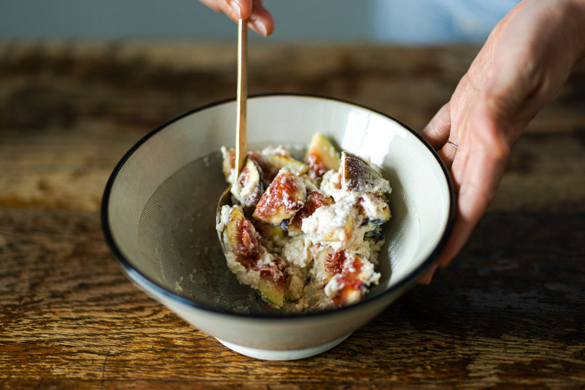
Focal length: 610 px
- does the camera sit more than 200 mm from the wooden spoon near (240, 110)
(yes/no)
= yes
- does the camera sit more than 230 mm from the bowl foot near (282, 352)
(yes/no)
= yes
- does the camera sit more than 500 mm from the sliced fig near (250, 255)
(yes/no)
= no
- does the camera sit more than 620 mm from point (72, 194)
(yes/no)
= no
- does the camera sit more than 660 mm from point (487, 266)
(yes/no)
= no
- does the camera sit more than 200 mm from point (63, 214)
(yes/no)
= yes
